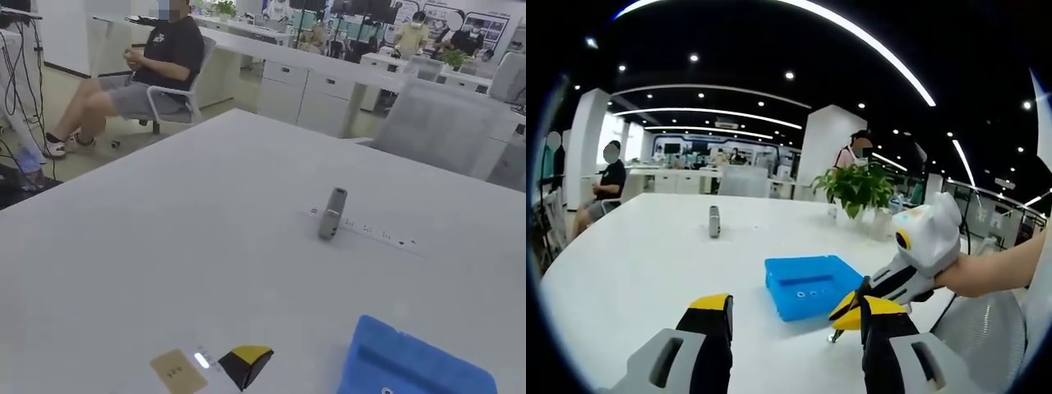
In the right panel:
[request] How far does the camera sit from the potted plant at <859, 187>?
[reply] Estimated at 27.0 in.
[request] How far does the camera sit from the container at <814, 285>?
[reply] Estimated at 13.4 in.
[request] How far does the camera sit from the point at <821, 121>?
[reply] Estimated at 127.1 in.
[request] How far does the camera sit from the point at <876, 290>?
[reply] Estimated at 7.5 in.
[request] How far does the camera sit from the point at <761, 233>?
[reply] Estimated at 22.9 in.
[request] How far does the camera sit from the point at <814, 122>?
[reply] Estimated at 135.3 in.
